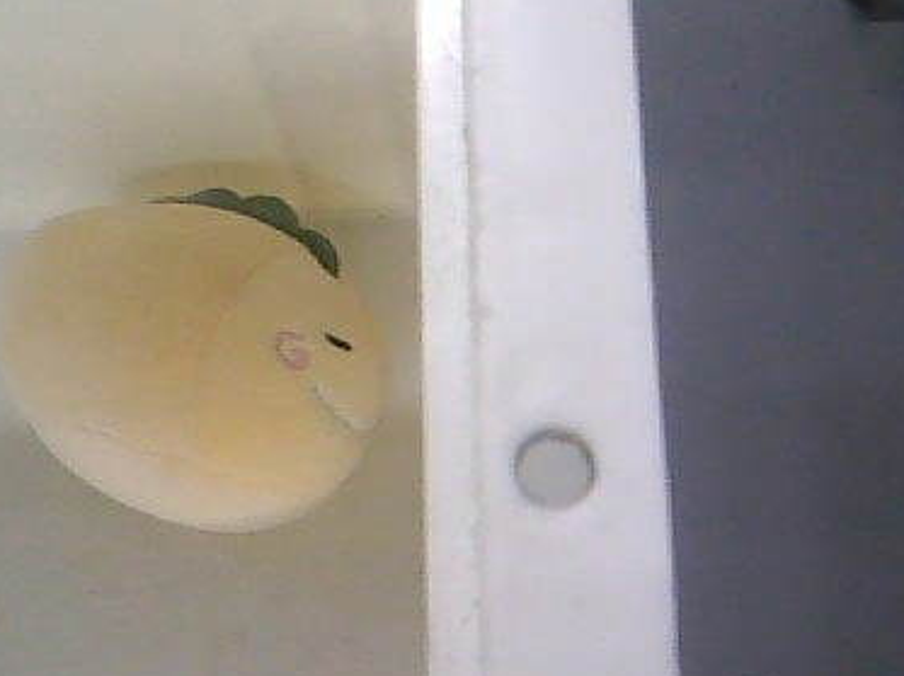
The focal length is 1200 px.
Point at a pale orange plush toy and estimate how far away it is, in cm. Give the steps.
Position in the image: (192, 357)
Edges: (3, 359), (381, 359)
Size in pixels = 381 − 3 = 378 px
Actual size ≈ 8.6 cm
Distance from the camera = focal length × actual size / size in pixels = 1200 × 8.6 / 378 = 27.3 cm
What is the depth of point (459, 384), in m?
0.09
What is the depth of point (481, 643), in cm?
8.6
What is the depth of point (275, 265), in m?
0.28
